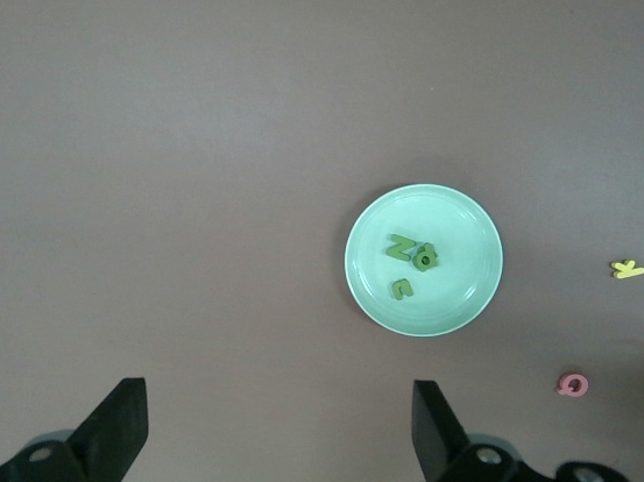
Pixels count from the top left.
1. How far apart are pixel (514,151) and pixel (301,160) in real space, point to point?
0.276 m
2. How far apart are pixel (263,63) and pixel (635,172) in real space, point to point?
0.496 m
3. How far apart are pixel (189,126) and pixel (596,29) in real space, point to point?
0.530 m
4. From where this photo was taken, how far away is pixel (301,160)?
0.603 m
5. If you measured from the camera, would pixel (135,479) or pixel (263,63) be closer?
pixel (263,63)
